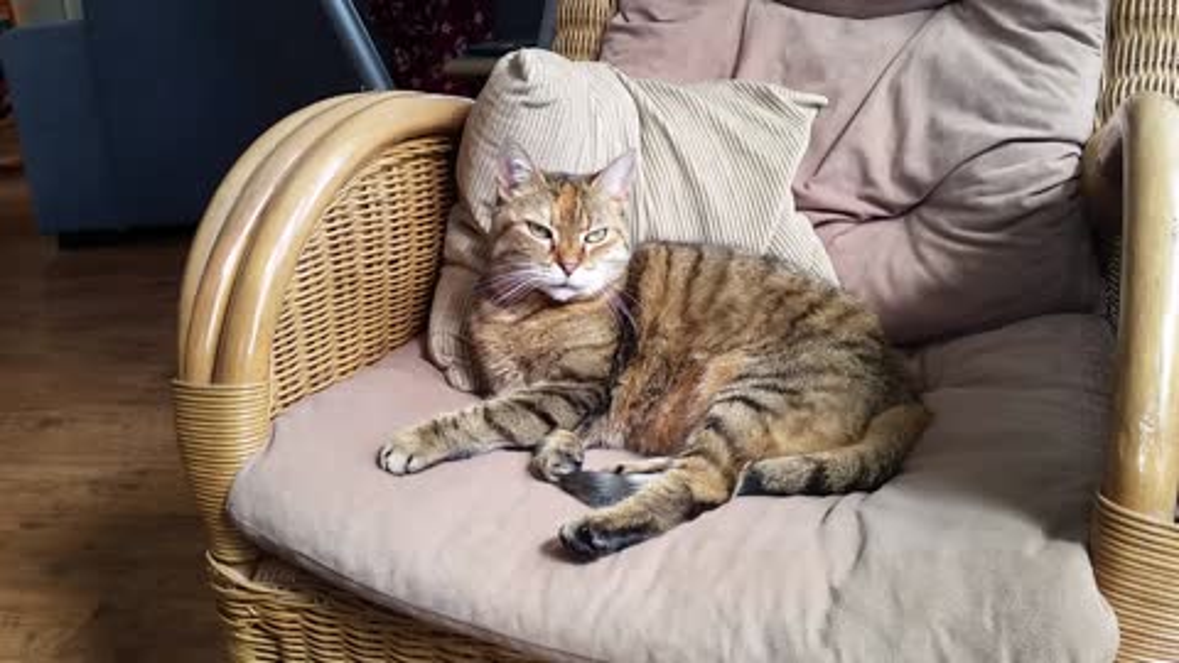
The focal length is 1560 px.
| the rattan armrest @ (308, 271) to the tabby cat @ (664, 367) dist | 0.3 meters |
